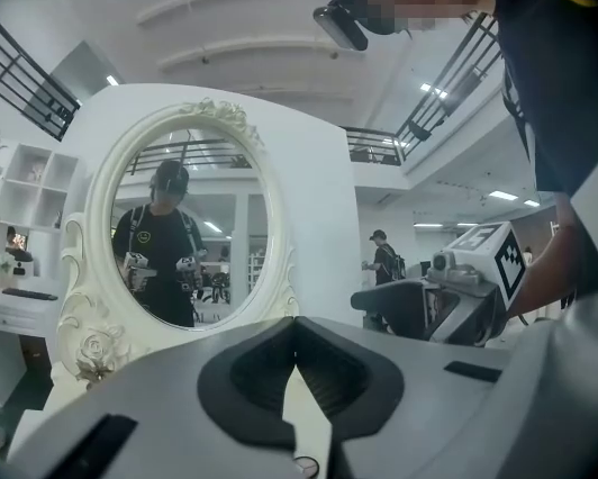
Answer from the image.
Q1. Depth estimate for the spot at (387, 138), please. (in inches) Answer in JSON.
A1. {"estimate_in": 127.5}

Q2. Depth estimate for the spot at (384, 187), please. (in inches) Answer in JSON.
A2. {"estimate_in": 113.6}

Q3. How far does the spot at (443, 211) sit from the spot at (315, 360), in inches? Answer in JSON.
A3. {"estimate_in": 224.1}

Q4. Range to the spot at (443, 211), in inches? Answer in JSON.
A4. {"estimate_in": 156.9}

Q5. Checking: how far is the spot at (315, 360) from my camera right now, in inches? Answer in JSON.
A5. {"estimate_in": 3.4}

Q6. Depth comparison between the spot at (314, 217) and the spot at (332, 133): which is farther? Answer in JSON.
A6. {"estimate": "spot at (332, 133)"}

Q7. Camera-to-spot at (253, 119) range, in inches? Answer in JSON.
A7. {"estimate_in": 38.0}

